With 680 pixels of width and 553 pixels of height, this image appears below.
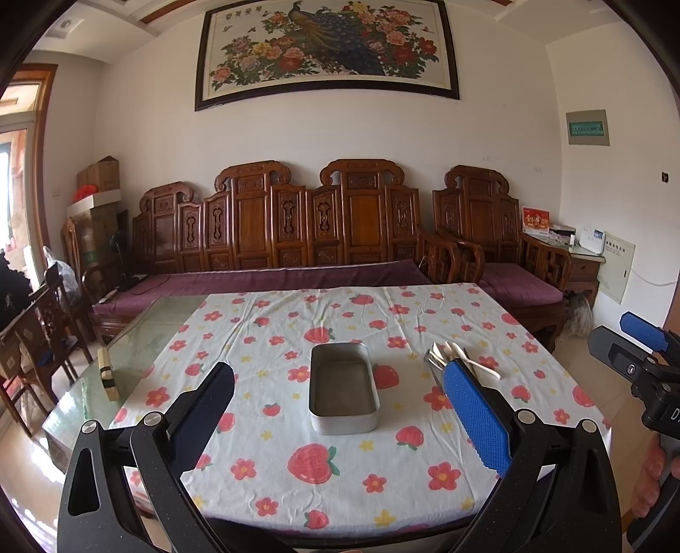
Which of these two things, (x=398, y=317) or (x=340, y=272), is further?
(x=340, y=272)

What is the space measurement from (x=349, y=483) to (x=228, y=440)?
229 millimetres

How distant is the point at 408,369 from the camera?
1.849ft

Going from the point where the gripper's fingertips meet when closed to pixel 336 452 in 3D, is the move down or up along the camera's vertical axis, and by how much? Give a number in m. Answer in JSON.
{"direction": "down", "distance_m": 0.236}

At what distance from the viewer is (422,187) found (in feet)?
5.083

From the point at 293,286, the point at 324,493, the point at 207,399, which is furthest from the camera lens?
the point at 293,286

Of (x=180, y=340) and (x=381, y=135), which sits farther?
(x=381, y=135)

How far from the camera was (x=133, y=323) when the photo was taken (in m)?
0.747

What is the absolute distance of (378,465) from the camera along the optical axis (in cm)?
34.7

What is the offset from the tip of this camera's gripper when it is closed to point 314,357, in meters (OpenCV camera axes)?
(-0.055, 0.114, 0.429)

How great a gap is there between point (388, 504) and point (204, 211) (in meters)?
1.799

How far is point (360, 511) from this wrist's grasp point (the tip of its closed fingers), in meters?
0.315

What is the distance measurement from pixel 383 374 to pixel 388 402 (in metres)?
0.082

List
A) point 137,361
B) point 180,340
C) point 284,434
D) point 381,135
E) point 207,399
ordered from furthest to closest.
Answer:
point 381,135, point 180,340, point 137,361, point 284,434, point 207,399

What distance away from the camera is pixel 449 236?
1.369 metres

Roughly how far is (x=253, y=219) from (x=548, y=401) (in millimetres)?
1674

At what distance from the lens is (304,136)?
1.437 m

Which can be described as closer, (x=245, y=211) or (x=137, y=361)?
(x=137, y=361)

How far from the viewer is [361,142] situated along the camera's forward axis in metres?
1.456

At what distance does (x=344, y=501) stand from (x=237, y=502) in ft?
0.532

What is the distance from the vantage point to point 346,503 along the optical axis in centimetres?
28.6

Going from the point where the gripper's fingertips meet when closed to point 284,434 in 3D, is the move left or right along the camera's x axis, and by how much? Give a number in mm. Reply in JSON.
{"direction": "left", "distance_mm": 98}

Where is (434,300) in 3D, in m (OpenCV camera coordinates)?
(0.333, 0.037, 0.877)

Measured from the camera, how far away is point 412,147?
1.458 meters

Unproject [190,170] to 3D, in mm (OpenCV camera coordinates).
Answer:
(-1042, -833, 1476)

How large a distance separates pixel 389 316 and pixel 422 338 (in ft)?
0.467

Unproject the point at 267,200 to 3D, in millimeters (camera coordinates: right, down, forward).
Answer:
(-447, -555, 1525)
